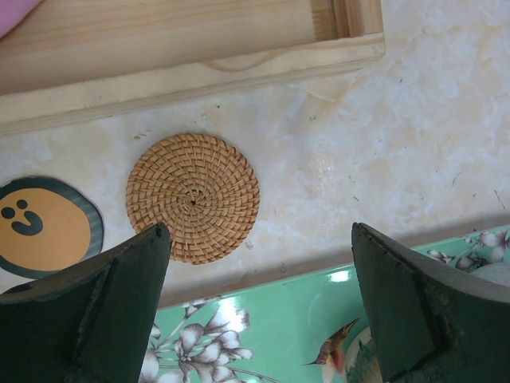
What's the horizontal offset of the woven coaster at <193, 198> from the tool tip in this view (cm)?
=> Estimate: 5.5 cm left.
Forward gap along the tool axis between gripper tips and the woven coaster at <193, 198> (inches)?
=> That'd be 3.1 in.
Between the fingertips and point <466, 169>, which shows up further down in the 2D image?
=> In the 2D image, the fingertips appear further down.
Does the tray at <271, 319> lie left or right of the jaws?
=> Right, no doubt.
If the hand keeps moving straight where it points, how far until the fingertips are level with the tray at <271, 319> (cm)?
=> Estimated 1.2 cm.
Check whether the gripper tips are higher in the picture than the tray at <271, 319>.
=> Yes.
